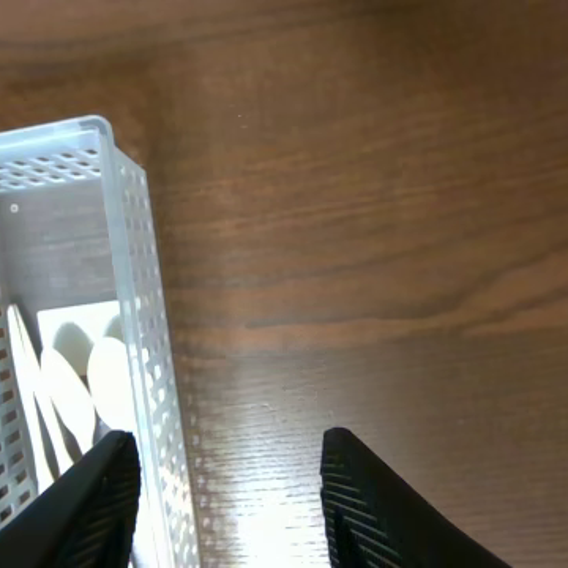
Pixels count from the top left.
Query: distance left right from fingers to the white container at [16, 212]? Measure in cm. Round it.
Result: left by 13 cm
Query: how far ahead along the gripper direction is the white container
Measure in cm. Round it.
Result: 25 cm
